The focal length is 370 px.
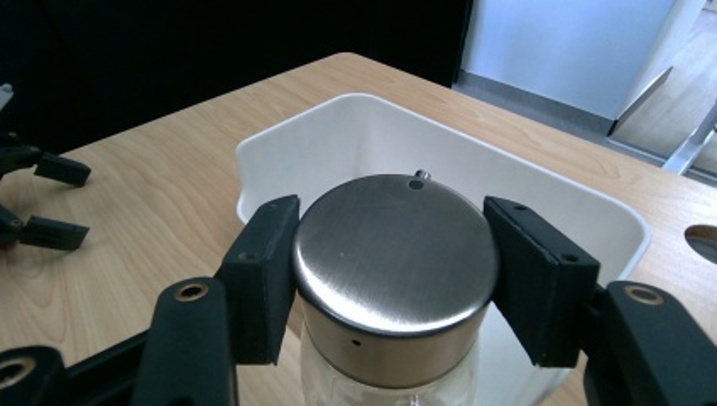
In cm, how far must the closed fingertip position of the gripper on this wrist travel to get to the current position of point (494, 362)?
16.8

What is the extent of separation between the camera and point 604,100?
1553 mm

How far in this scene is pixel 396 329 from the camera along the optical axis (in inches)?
2.49

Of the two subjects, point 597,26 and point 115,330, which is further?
point 597,26

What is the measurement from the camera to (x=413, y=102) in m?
0.490

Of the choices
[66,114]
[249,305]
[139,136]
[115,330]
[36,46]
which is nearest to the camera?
[249,305]

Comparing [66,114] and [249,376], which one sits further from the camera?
[66,114]

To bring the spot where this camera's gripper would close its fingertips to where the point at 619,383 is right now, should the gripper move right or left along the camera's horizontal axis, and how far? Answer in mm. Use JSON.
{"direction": "right", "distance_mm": 35}

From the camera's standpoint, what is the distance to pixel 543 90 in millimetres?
1725

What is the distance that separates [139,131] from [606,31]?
1.698m

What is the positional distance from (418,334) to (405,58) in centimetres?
157.7

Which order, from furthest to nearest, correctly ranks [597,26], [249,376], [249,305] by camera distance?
[597,26]
[249,376]
[249,305]

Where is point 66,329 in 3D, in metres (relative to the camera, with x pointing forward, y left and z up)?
(0.255, 0.203, -0.088)

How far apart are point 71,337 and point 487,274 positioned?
295 mm

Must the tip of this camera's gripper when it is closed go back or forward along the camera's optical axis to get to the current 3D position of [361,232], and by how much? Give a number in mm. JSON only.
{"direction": "back", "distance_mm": 33}

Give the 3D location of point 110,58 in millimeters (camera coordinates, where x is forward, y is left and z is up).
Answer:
(981, 663, 392)

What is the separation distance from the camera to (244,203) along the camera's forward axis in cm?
26.8

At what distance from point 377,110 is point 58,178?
31.8 centimetres

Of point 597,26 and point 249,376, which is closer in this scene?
point 249,376

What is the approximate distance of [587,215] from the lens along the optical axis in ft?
0.718

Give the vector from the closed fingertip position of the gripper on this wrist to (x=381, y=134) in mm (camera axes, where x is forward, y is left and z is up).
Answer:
(203, -12, 68)

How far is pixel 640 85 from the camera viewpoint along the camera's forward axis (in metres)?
1.530

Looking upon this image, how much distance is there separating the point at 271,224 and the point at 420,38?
1.498 metres

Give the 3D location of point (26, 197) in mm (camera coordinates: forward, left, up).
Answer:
(362, 328, 7)

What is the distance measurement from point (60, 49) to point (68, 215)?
2.721ft

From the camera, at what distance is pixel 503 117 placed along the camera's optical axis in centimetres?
45.8

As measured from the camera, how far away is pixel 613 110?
1.547 m
